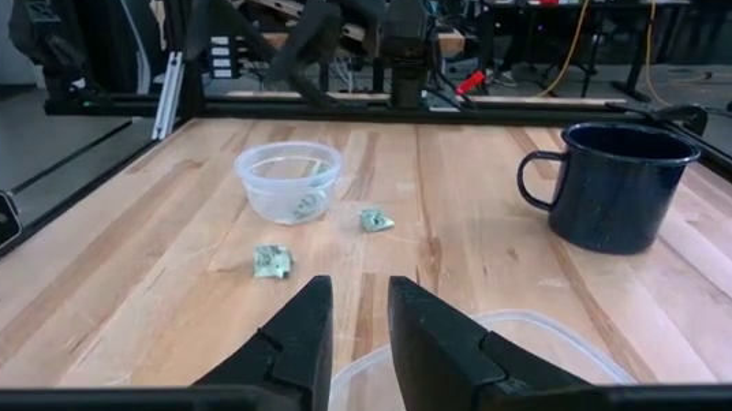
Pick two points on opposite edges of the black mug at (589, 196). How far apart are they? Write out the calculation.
True size: about 12.8 cm
Endpoints: (566, 241), (629, 122)
Size in the image = sqrt((629 - 566)^2 + (241 - 122)^2) = 135 px
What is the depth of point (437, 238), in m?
0.423
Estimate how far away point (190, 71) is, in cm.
74.4
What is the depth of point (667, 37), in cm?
375.0
